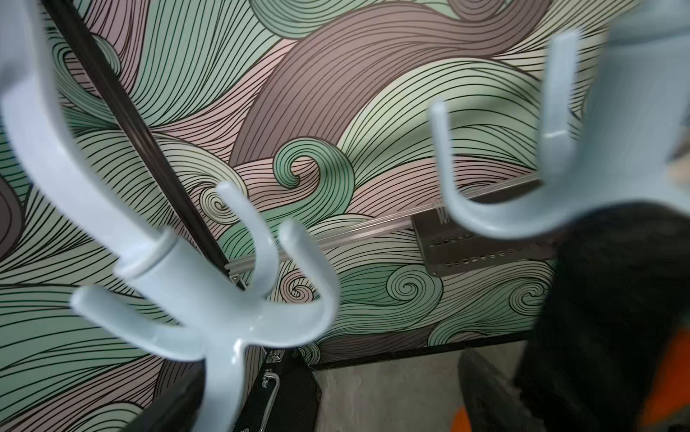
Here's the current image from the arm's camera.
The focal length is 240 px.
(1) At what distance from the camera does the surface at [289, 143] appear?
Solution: Around 508 millimetres.
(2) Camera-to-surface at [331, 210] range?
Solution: Around 563 millimetres.
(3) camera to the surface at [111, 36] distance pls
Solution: Around 448 millimetres.
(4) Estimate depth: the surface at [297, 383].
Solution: Around 556 millimetres.
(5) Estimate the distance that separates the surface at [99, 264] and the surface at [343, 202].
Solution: Around 443 millimetres.
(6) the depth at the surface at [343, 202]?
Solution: Around 552 millimetres.
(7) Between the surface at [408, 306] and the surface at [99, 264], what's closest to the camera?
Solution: The surface at [99, 264].
